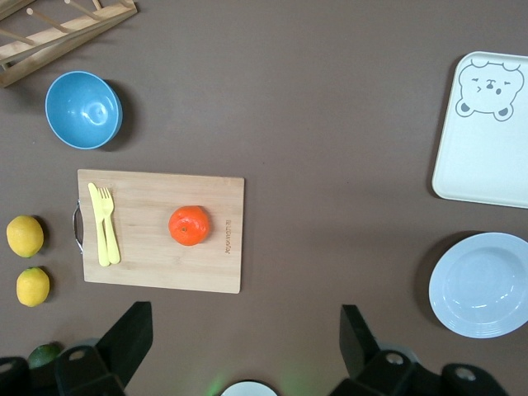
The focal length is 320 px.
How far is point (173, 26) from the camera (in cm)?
58.2
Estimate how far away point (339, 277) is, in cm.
65.7
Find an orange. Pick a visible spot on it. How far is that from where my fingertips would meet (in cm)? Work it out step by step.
Where the fingertips would meet: at (246, 322), depth ≈ 16.4 cm
Orange: at (190, 227), depth ≈ 57.9 cm
Forward = object depth − fingertip depth = 57.9 − 16.4 = 41.5 cm
Right of the fingertips ≈ -12.8 cm
Down from the fingertips ≈ -1.6 cm
Distance = √(forward² + right² + down²) = √(41.5² + (-12.8)² + (-1.6)²) = 43.5 cm
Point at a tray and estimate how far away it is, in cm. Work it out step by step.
Location: (481, 167)
Opposite edges: (479, 202), (494, 53)
Size in pixels = √((494 − 479)² + (202 − 53)²) = 150 px
Actual size ≈ 26.8 cm
Depth = focal length × actual size ÷ size in pixels = 320 × 26.8 ÷ 150 = 57.2 cm
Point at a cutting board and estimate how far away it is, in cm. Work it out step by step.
Location: (154, 261)
Opposite edges: (83, 226), (242, 235)
Size in pixels = √((242 − 83)² + (235 − 226)²) = 159 px
Actual size ≈ 32.7 cm
Depth = focal length × actual size ÷ size in pixels = 320 × 32.7 ÷ 159 = 65.8 cm
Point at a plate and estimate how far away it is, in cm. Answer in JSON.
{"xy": [479, 280], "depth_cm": 64.0}
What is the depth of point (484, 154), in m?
0.595
